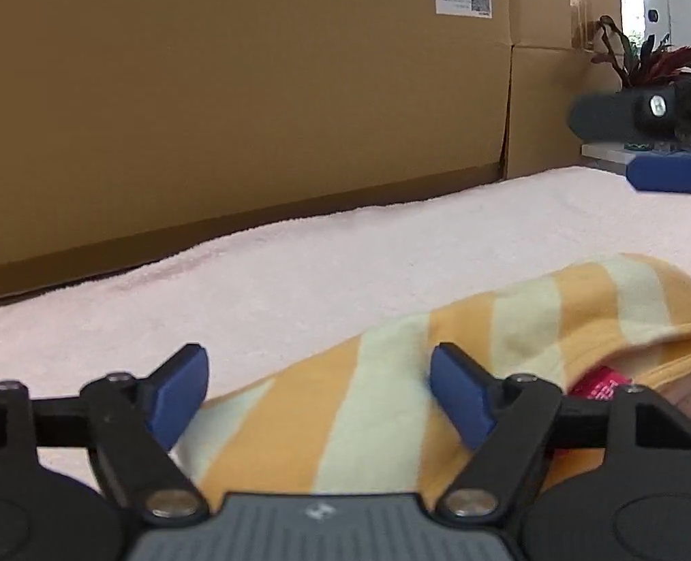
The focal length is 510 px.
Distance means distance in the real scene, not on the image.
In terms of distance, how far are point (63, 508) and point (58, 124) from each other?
35.7 centimetres

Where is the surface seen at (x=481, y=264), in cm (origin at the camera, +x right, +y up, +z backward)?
(9.4, 1.0, -34.6)

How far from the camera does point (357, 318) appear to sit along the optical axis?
0.961ft

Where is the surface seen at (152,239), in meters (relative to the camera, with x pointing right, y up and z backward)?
(-0.163, 0.033, -0.408)

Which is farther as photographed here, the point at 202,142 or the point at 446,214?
the point at 446,214

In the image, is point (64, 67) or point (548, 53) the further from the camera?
point (548, 53)

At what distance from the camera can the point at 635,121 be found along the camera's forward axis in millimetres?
132

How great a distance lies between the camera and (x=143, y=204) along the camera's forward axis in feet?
1.283

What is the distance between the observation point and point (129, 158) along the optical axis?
14.51 inches

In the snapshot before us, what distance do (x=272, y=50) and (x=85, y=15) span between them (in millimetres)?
157

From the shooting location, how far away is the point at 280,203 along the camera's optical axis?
45.3 centimetres

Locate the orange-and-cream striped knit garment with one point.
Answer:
(514, 344)

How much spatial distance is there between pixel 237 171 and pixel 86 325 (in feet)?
0.620

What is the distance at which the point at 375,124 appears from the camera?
0.465m

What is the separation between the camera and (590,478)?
0.215 feet

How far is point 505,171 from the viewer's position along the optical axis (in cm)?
57.6

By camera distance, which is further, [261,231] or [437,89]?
[437,89]

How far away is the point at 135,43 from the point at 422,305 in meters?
0.283
